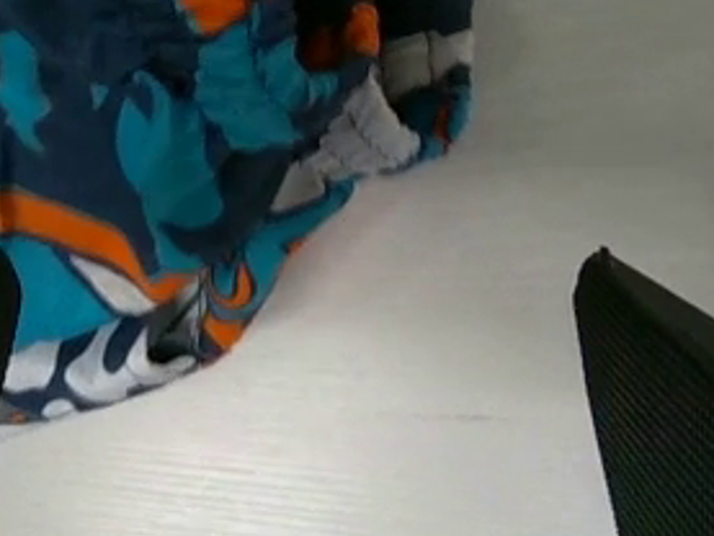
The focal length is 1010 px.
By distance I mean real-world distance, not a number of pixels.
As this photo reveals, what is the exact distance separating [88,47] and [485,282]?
0.102 meters

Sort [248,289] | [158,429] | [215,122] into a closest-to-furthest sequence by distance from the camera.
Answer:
1. [215,122]
2. [248,289]
3. [158,429]

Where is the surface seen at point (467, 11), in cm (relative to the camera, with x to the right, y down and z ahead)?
(1.9, -4.5, 17.3)

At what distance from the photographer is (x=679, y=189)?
0.191 metres

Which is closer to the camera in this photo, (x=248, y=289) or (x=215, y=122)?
(x=215, y=122)

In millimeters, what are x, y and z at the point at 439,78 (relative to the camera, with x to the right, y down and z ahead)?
(15, -34, 178)

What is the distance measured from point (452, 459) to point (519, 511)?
2.3 centimetres

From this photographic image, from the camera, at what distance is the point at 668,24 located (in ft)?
0.561

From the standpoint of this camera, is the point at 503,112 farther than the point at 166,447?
No

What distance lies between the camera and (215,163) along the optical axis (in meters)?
0.167

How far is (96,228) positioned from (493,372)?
3.94 inches

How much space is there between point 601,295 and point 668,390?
0.028m

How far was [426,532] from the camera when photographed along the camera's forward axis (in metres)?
0.282

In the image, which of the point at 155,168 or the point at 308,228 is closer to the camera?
the point at 155,168

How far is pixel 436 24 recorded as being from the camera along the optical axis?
0.173 m

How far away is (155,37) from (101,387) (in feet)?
0.362

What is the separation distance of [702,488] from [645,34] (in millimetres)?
95

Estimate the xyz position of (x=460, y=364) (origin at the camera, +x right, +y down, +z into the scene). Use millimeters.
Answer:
(24, 22, 238)

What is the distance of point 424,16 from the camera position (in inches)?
6.80

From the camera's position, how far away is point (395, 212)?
0.216m

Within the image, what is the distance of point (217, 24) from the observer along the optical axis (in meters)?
0.143

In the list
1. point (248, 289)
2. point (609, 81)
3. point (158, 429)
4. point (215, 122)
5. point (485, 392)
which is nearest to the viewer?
point (215, 122)

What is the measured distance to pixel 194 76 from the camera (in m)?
0.152
